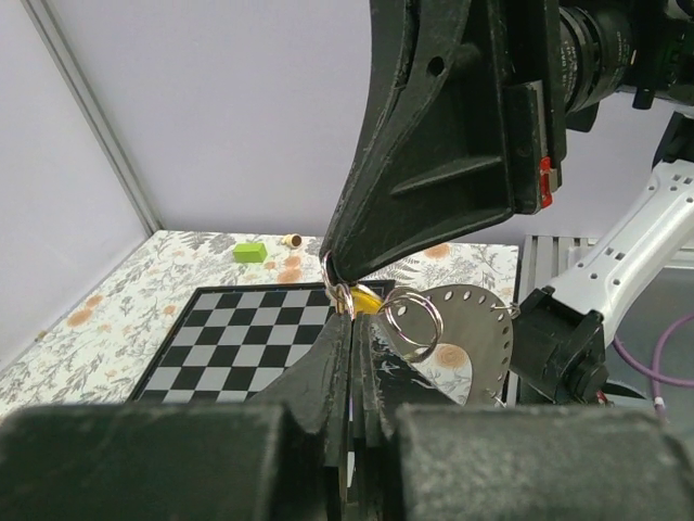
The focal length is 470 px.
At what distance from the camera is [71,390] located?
25.43 inches

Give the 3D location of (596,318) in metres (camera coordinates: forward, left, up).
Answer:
(0.371, -0.205, -0.048)

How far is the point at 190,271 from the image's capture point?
0.823 metres

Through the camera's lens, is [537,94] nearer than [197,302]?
Yes

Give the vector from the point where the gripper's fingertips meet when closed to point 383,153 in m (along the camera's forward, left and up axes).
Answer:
(0.015, -0.009, 0.058)

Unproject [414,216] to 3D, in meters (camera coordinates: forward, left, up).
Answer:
(0.175, -0.026, 0.016)

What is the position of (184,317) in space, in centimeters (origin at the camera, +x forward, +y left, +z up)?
(68.9, 23.6, -8.4)

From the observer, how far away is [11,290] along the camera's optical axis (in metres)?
0.737

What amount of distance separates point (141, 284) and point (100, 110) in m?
0.319

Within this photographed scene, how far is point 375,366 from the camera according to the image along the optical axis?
9.6cm

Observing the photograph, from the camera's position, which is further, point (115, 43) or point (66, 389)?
point (115, 43)

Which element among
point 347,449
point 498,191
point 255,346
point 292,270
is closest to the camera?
point 347,449

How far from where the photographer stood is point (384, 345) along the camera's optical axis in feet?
0.359

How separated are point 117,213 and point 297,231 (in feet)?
1.164

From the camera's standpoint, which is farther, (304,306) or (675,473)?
(304,306)

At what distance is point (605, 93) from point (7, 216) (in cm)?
81.7

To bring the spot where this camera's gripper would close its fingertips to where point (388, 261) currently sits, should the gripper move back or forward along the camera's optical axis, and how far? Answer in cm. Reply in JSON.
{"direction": "forward", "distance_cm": 2.0}

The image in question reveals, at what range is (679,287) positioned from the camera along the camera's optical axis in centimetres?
56.9

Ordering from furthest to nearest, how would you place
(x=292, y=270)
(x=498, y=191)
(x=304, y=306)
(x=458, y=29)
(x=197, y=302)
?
(x=292, y=270) → (x=197, y=302) → (x=304, y=306) → (x=498, y=191) → (x=458, y=29)

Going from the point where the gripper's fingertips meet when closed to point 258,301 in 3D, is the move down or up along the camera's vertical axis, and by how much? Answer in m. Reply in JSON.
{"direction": "down", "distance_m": 0.039}

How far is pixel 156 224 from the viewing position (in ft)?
3.190

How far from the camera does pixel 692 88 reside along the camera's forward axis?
26.2cm

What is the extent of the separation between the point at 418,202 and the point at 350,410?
112 mm

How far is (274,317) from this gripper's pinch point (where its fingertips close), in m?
0.514

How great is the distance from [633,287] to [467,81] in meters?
0.311

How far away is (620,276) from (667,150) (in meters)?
0.154

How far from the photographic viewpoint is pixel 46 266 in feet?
2.584
